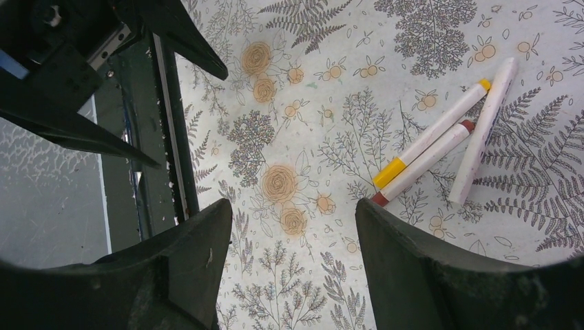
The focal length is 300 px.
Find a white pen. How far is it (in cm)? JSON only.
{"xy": [505, 75], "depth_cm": 23.3}
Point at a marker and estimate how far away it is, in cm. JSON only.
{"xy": [477, 91], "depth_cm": 23.9}
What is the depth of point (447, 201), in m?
0.250
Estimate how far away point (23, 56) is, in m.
0.182
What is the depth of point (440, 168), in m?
0.255
